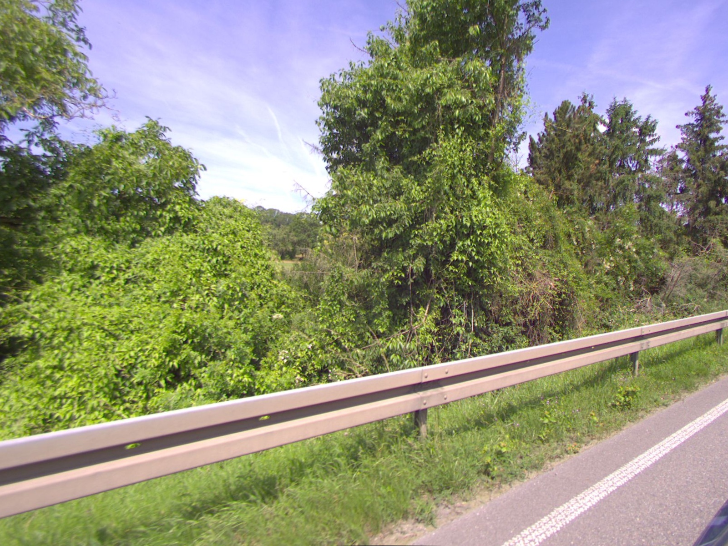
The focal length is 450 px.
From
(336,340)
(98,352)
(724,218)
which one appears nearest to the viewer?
(98,352)

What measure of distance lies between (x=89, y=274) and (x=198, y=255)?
1.55 metres

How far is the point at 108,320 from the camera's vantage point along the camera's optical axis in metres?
6.42

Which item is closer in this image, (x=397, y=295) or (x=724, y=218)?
(x=397, y=295)

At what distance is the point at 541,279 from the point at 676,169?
2218 centimetres

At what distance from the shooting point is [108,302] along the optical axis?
6.83 m

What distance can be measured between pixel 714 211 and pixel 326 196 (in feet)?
90.5

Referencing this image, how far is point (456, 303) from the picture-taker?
887 centimetres

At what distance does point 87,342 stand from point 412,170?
5.75m

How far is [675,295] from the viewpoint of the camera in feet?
66.5

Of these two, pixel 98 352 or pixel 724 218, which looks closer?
pixel 98 352

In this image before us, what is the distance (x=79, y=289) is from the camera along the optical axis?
6.76 m

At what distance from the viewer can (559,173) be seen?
20128mm

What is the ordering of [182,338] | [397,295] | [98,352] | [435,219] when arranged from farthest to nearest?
1. [397,295]
2. [435,219]
3. [182,338]
4. [98,352]

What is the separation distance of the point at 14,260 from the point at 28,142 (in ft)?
12.1

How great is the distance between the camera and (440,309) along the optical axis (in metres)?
8.97

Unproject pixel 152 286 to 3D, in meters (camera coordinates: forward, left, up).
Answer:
(7.13, 3.24, -0.20)

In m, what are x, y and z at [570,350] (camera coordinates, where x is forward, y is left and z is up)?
(11.18, -5.23, -1.87)

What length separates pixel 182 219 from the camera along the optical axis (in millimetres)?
7801

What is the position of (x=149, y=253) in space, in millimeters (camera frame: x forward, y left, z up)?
(7335, 3388, 304)

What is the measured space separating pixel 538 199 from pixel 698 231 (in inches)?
800

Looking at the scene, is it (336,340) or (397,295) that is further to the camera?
(336,340)

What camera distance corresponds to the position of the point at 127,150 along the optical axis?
26.9 ft
